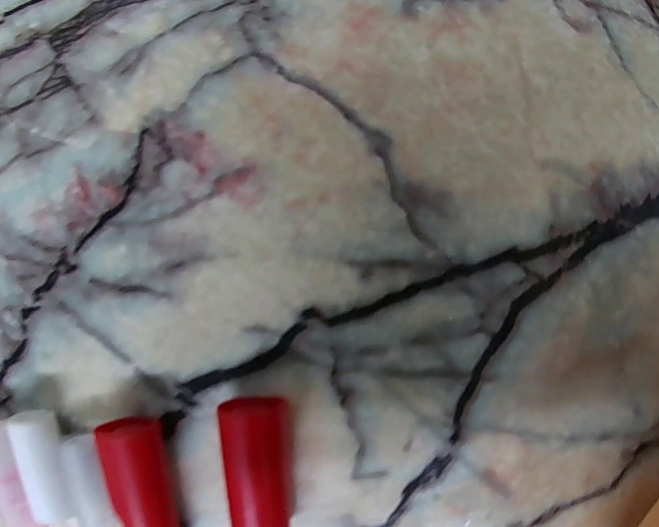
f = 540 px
Find the distance between the spot at pixel x=4, y=75 and the spot at pixel x=135, y=384.
Options: 18.3 cm | 10.2 cm
10.2 cm
How far do you reckon the spot at pixel x=256, y=480 is from the spot at pixel x=178, y=15?
Options: 20.2 cm | 33.4 cm | 12.2 cm
12.2 cm
Estimate the real-world distance between the spot at pixel x=99, y=214 and the spot at pixel x=478, y=430.
Options: 21.6 cm | 11.4 cm
11.4 cm
Judge whether the spot at pixel x=99, y=214 lies more than 6.5 cm away from the camera.
Options: No | Yes
Yes
What's the range from the camera to the spot at pixel x=178, y=15?
Options: 13.3 cm | 6.4 cm
13.3 cm
